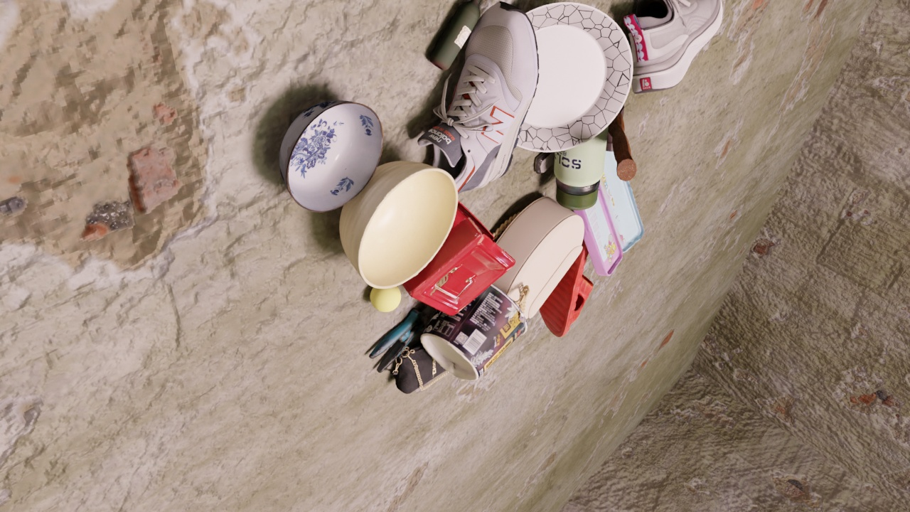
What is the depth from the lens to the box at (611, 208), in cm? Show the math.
Opposite edges: (610, 151), (605, 276)
Actual size across the line of sight ≈ 22.0 cm
Apparent size = √((610 - 605)² + (276 - 151)²) = 125 px
Focal length ≈ 650 px
Distance = focal length · actual size / apparent size = 650 · 22.0 / 125 = 114.4 cm
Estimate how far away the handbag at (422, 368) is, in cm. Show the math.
Opposite edges: (397, 388), (431, 357)
Actual size across the line of sight ≈ 7.3 cm
Apparent size = √((431 - 397)² + (388 - 357)²) = 46 px
Distance = focal length · actual size / apparent size = 650 · 7.3 / 46 = 103.2 cm
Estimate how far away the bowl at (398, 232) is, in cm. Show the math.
Opposite edges: (394, 161), (394, 287)
Actual size across the line of sight ≈ 14.2 cm
Apparent size = 287 - 161 = 126 px
Distance = focal length · actual size / apparent size = 650 · 14.2 / 126 = 73.3 cm
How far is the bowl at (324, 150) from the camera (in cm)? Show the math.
Opposite edges: (331, 102), (331, 211)
Actual size across the line of sight ≈ 10.5 cm
Apparent size = 211 - 102 = 109 px
Distance = focal length · actual size / apparent size = 650 · 10.5 / 109 = 62.6 cm
